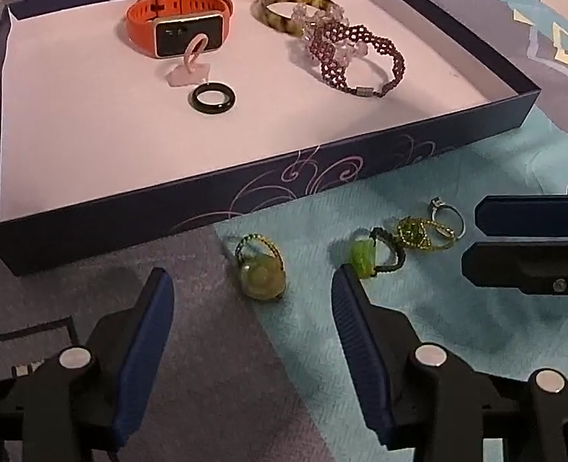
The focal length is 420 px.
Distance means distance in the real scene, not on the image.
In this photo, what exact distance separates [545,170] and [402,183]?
0.360 feet

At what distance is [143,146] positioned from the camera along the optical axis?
181 millimetres

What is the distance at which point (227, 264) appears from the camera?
0.514 feet

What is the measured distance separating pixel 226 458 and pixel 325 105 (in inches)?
7.00

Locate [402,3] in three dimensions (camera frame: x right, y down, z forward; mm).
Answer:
(100, -179, 293)

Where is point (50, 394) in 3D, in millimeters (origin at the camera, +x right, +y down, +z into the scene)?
(-44, 33, 68)

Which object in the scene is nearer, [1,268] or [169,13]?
[1,268]

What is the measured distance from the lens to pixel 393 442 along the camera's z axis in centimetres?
7.5

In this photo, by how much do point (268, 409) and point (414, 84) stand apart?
0.692ft

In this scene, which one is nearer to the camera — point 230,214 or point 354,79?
point 230,214

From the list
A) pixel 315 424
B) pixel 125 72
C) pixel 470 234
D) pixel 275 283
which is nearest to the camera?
pixel 315 424

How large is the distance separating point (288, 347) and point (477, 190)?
0.423 feet

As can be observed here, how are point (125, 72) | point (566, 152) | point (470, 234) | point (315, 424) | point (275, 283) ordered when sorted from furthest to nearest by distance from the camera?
point (566, 152) > point (125, 72) > point (470, 234) > point (275, 283) > point (315, 424)

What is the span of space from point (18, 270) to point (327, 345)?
116 millimetres

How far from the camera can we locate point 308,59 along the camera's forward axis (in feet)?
0.800

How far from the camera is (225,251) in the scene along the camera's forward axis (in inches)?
6.28

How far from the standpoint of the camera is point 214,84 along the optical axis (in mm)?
210

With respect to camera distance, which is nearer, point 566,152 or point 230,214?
point 230,214

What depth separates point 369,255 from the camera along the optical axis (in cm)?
15.8

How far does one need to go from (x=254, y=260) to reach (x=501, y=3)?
0.457m

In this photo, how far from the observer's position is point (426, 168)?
205 mm

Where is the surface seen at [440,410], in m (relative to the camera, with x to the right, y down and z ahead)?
(0.029, 0.034, 0.069)

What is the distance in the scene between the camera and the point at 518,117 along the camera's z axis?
0.749ft
